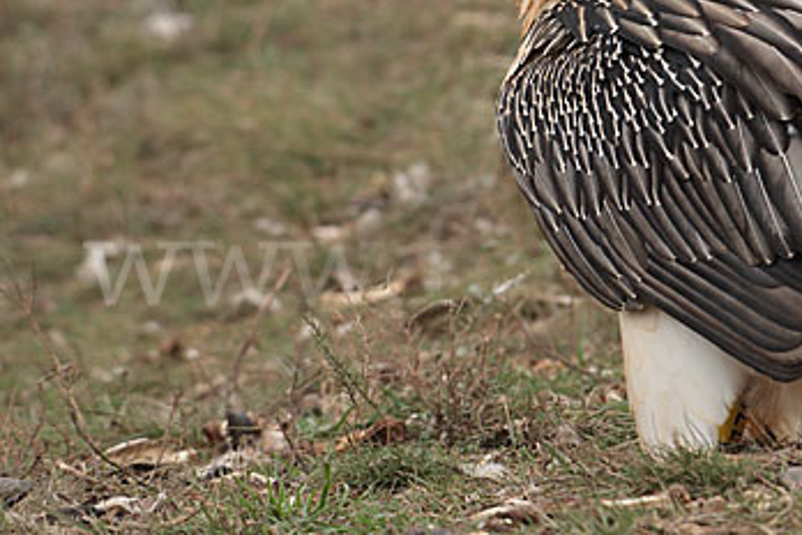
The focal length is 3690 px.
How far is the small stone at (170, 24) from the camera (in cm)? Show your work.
Edge pixels: (143, 22), (190, 28)
Physical size ≈ 26.1 cm
Size in pixels = √((190 − 143)² + (28 − 22)²) = 47 px
Depth = focal length × physical size / size in pixels = 3690 × 26.1 / 47 = 2049.1 cm
